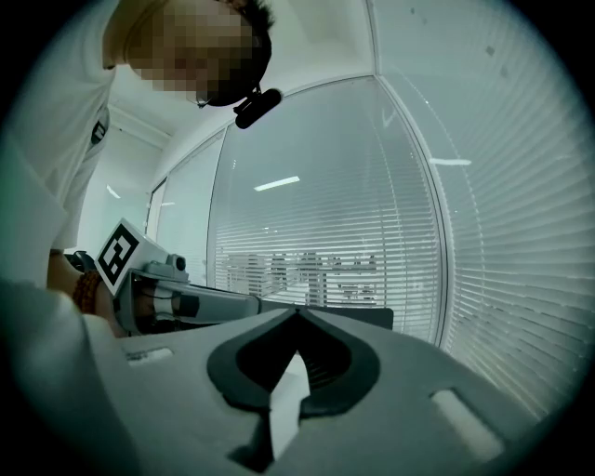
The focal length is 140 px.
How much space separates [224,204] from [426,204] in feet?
3.285

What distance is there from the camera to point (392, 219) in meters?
0.452

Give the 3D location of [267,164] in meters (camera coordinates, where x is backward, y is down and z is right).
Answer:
(-0.694, -0.391, -0.164)

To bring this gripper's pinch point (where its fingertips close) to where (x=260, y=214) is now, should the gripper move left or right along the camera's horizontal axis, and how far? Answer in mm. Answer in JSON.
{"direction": "left", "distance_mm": 177}

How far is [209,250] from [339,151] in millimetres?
931

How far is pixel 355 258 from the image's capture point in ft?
1.635

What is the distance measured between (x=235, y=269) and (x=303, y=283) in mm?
394

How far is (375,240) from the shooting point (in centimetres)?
47.5

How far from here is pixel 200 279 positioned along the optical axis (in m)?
0.854

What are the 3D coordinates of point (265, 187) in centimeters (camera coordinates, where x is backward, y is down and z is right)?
(-68.2, -25.3, -16.5)

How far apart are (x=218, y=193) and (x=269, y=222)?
1.582ft

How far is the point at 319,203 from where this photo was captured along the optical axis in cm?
56.9

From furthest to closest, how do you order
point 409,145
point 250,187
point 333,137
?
point 250,187
point 333,137
point 409,145

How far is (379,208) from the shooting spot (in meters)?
0.473

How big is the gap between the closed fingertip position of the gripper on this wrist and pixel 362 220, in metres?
0.476

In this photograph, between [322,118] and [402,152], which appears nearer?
[402,152]

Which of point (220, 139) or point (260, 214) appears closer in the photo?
point (260, 214)

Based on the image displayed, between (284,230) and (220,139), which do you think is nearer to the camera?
(284,230)

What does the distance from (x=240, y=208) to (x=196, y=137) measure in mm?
1245

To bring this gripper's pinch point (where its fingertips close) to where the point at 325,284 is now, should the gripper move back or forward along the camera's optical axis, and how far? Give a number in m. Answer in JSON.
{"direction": "forward", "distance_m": 0.424}

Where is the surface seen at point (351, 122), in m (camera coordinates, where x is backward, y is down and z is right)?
(-0.531, -0.542, 0.254)

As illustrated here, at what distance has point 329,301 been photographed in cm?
51.8

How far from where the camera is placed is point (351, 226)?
511 mm

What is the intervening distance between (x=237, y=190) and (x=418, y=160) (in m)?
0.895

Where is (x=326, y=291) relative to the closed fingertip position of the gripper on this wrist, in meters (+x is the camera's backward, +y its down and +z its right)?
(-0.420, 0.160, 0.120)

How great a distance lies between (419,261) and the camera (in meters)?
0.403

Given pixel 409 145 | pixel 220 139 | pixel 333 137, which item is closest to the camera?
pixel 409 145
